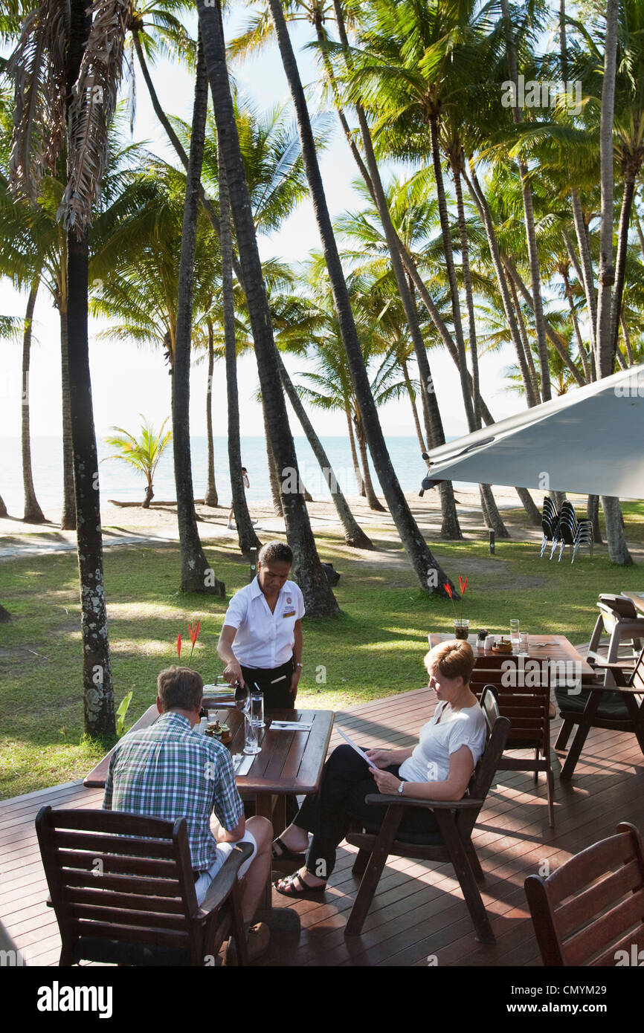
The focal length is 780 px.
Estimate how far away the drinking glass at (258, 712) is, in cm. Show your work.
Edge pixels: (257, 691), (259, 728)
Actual size ≈ 17.8 cm
Size in pixels = sqrt((259 - 257)^2 + (728 - 691)^2) = 37 px
Depth = focal length * actual size / size in pixels = 780 * 17.8 / 37 = 375.2 cm
